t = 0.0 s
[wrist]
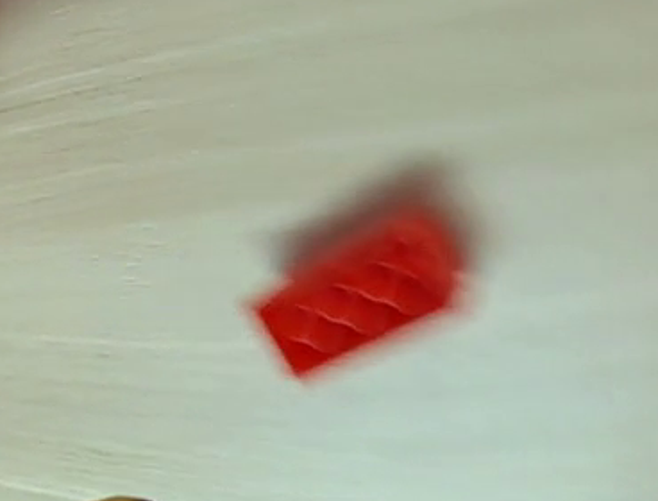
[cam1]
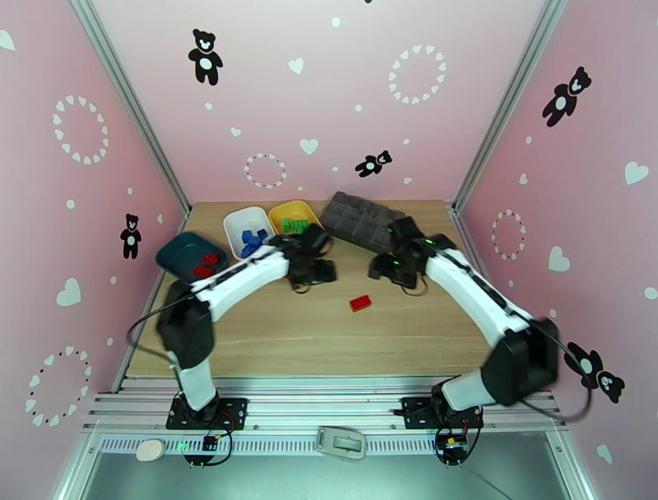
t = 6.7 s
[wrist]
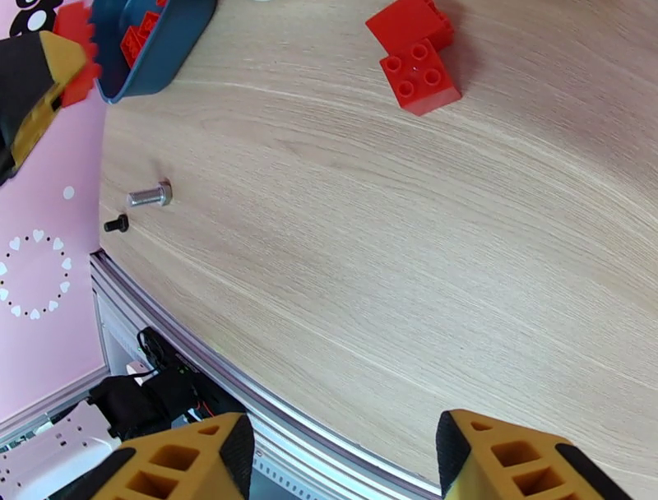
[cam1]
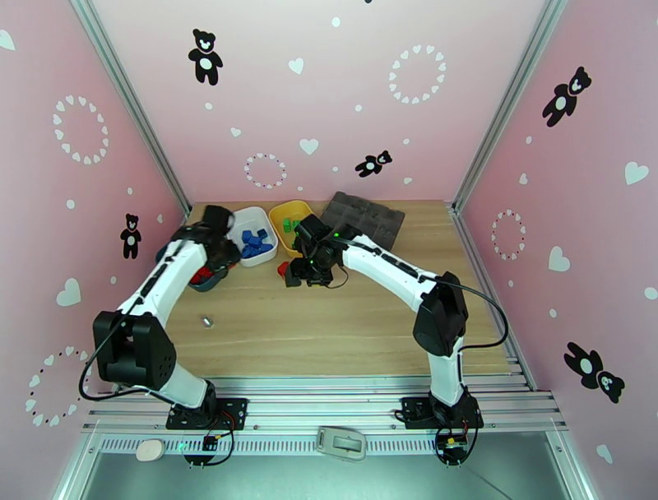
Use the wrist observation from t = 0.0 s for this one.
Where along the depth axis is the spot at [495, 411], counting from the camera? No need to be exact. Approx. 10 inches
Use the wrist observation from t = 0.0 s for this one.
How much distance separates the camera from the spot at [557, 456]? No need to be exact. Approx. 10 inches
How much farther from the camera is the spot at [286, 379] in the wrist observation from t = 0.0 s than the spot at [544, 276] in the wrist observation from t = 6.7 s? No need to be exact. 3 inches
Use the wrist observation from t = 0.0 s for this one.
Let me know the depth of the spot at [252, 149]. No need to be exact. Approx. 10 inches
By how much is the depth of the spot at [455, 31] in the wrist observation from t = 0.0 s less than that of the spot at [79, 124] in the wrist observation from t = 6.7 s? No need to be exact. 7 inches
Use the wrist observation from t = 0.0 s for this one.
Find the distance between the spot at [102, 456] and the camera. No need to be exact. Approx. 13 inches
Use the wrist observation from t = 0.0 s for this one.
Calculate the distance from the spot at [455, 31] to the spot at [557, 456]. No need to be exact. Approx. 6 inches
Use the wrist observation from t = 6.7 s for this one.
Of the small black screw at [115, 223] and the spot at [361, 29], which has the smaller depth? The spot at [361, 29]
